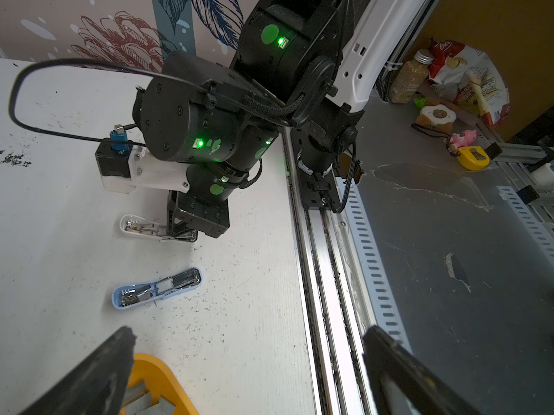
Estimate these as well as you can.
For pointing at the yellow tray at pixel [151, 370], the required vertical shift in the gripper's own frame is down.
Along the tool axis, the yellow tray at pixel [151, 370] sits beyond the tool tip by 8.3 cm.
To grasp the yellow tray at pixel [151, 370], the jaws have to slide left.
